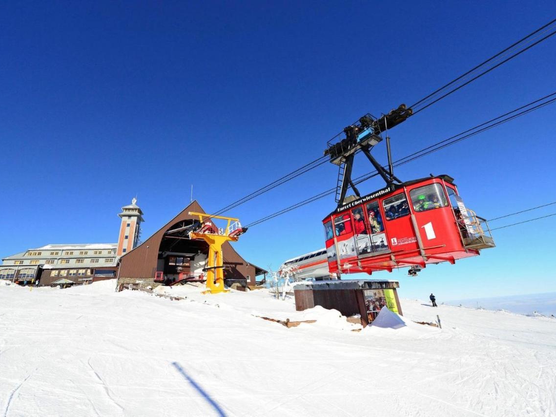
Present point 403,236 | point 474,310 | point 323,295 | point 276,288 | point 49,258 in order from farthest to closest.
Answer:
1. point 49,258
2. point 276,288
3. point 474,310
4. point 323,295
5. point 403,236

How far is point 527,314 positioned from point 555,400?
102ft

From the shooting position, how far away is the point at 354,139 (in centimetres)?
1207

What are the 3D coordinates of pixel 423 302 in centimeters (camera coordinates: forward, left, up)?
(3368, -1896, -1229)

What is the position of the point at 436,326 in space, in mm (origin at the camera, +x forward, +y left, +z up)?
(15631, -9576, -7138)

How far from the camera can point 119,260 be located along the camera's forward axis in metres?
32.8

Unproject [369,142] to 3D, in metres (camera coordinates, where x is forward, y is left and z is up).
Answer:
(11.76, -4.19, 3.02)

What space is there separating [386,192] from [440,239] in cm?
253

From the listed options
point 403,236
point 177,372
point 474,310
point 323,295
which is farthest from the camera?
point 474,310

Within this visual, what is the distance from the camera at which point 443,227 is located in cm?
852

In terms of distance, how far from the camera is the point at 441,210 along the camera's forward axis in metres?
8.67

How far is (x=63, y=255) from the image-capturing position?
59.7 m

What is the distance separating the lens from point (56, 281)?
42726mm

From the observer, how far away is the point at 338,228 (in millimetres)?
11696

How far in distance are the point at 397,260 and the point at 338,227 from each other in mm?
2852

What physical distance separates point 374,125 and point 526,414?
32.8 feet

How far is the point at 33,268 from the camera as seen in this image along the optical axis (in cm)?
5647

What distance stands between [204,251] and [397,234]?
36028mm

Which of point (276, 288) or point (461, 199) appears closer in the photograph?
point (461, 199)

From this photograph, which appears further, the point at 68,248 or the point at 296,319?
the point at 68,248

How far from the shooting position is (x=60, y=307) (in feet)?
33.7

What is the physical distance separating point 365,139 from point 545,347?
12.4 m
